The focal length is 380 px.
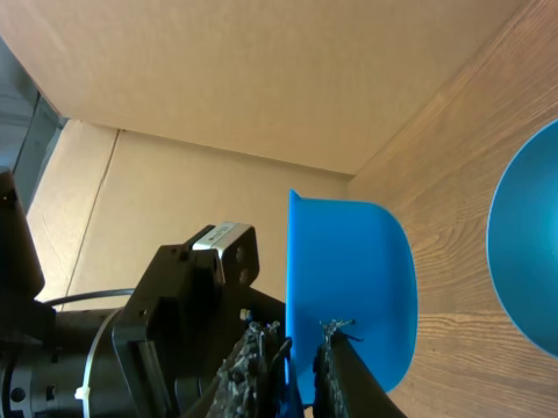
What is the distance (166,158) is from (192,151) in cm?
6.2

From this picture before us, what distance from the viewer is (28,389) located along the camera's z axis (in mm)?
161

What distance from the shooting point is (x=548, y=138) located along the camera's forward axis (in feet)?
0.888

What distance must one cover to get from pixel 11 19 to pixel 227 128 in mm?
384

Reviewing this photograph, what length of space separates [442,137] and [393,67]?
139 mm

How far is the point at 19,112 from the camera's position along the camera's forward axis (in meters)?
2.454

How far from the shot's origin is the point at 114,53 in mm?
627

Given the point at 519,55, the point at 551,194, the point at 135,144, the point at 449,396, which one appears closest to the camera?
the point at 551,194

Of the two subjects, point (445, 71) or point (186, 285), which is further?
point (445, 71)

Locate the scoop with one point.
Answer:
(353, 289)

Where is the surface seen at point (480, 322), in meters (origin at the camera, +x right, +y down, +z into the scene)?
(0.252, 0.142, 0.455)

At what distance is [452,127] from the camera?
1.889ft

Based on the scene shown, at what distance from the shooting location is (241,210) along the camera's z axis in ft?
3.065

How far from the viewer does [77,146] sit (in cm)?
90.7

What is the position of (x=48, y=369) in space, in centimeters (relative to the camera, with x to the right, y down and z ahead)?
(-9.6, 6.7, 16.2)

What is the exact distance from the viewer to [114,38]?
1.950ft

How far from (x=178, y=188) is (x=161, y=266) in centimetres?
76.8
